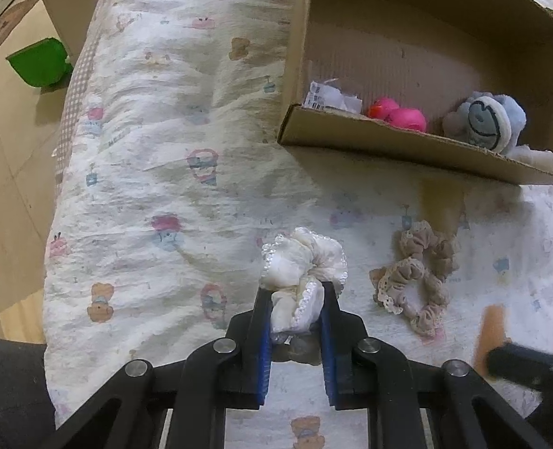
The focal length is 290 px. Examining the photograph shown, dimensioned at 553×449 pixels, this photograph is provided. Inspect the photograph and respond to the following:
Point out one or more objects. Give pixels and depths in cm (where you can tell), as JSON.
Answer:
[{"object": "blue plush", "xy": [486, 121], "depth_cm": 17.4}, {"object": "green bin", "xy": [39, 62]}, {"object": "cardboard box", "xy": [418, 149]}, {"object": "pink toy", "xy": [399, 116], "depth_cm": 19.6}, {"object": "beige scrunchie", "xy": [423, 284], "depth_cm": 19.3}, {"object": "white lace scrunchie", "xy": [302, 270]}]

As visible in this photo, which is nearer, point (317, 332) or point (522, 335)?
point (317, 332)

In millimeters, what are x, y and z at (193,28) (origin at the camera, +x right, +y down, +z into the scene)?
(-86, -192, 234)

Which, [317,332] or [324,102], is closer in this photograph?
[317,332]

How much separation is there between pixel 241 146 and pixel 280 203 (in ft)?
0.163

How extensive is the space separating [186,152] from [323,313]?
0.150m

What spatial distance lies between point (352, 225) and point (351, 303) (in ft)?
0.180

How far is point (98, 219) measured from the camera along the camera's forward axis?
17.5 cm

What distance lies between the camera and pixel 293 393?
15.8 cm

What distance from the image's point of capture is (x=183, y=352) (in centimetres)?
17.0

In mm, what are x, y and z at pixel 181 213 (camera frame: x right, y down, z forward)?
(-64, -7, 190)

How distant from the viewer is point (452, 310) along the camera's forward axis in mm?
188

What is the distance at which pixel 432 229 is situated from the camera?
0.199m

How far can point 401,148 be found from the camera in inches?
6.97

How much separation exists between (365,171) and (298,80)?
104mm

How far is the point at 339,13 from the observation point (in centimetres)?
22.1

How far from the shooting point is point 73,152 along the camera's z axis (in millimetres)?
204

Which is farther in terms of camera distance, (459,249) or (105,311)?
(459,249)
